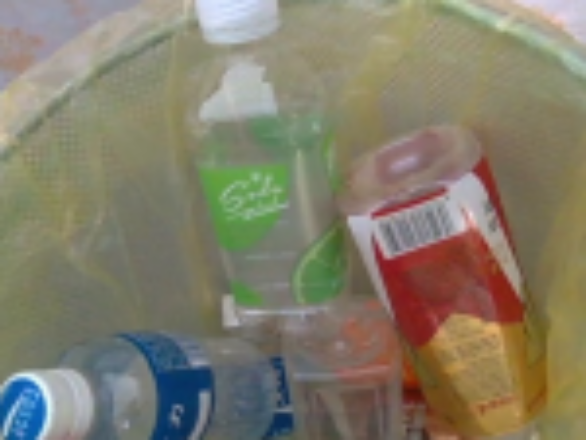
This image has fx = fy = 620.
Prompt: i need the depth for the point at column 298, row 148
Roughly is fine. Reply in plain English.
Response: The point at column 298, row 148 appears at a camera distance of 25 cm.

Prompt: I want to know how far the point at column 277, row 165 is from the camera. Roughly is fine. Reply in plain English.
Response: In this image, the depth of the point at column 277, row 165 is roughly 25 cm.

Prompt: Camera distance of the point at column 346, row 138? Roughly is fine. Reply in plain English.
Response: The estimated depth of the point at column 346, row 138 from the camera is 31 cm.

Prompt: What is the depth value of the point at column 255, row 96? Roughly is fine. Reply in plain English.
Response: The range from the camera to the point at column 255, row 96 is 25 cm.

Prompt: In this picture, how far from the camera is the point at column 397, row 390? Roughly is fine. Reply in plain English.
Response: By my estimate, the point at column 397, row 390 is 30 cm from the camera.

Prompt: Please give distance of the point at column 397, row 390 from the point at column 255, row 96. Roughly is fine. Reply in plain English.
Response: The point at column 397, row 390 and the point at column 255, row 96 are 16 cm apart.

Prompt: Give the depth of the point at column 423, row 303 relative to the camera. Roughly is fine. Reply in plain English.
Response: The camera is separated from the point at column 423, row 303 by 26 cm.

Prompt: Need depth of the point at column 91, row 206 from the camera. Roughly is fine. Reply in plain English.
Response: The image puts the point at column 91, row 206 at a depth of 29 cm.

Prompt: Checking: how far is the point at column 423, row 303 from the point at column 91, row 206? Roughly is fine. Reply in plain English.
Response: Measured in 3D, the distance from the point at column 423, row 303 to the point at column 91, row 206 is 16 cm.

